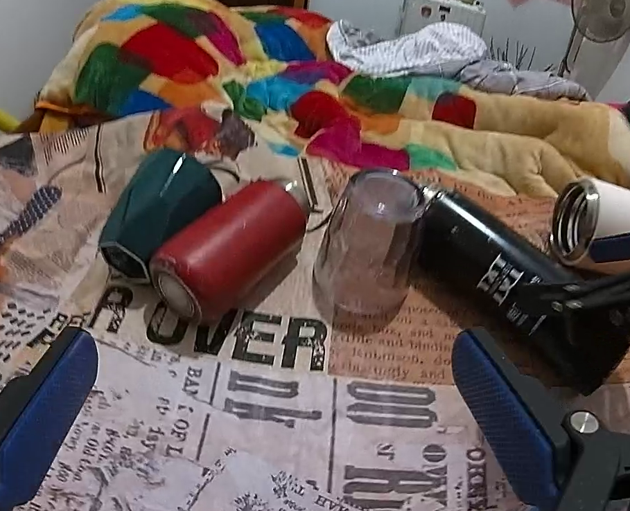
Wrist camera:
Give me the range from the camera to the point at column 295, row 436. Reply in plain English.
In this image, the depth of the point at column 295, row 436 is roughly 23.7 centimeters.
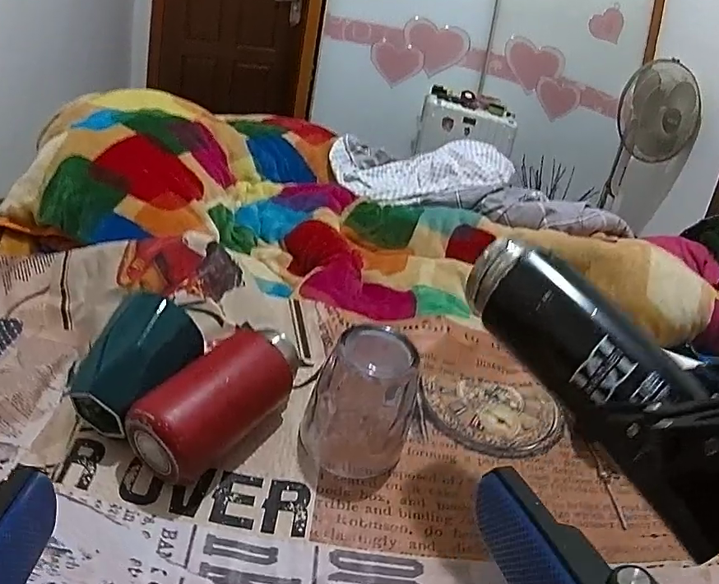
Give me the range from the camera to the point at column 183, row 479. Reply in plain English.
In this image, the depth of the point at column 183, row 479 is roughly 27.3 centimeters.
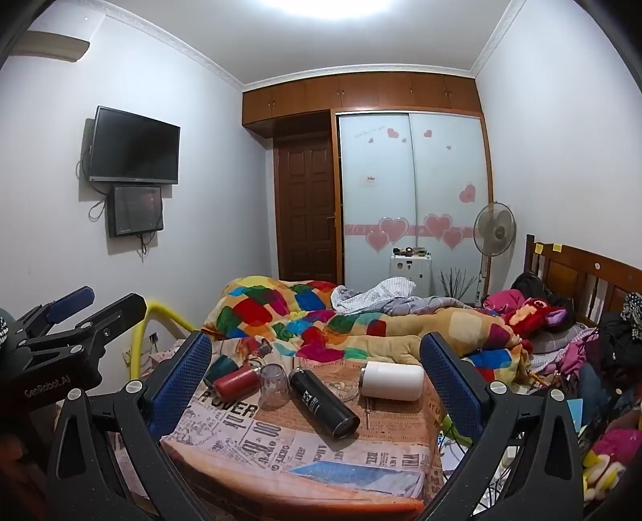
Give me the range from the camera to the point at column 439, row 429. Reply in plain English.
In this image, the depth of the point at column 439, row 429 is roughly 38.1 centimeters.
